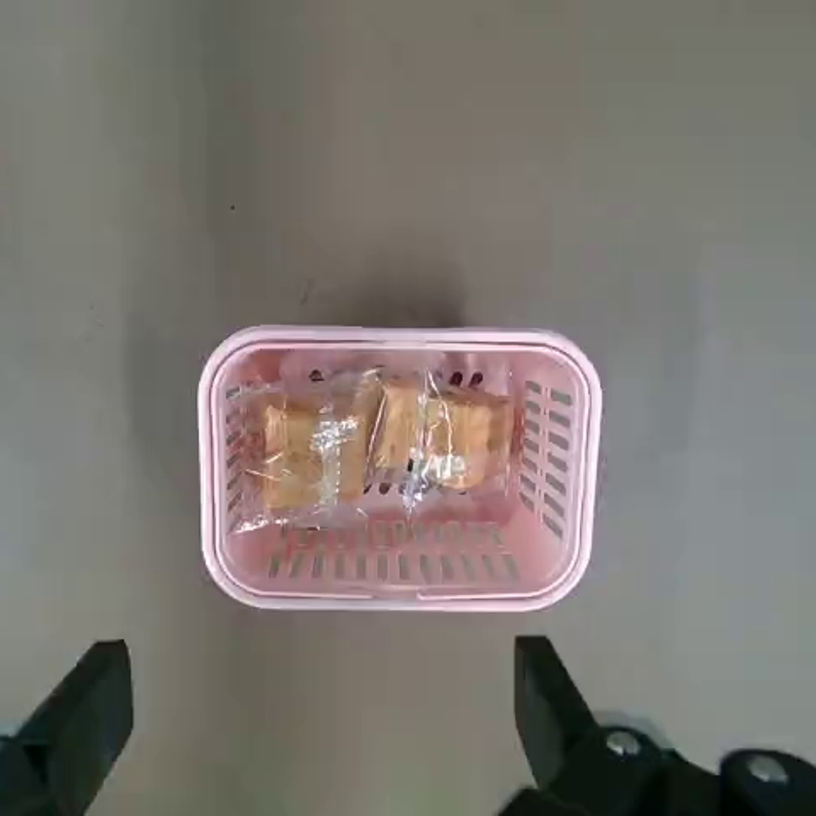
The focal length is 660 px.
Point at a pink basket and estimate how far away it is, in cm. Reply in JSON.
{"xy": [510, 553], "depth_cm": 48.3}
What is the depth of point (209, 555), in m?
0.42
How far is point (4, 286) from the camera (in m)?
0.58
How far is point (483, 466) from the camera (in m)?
0.51
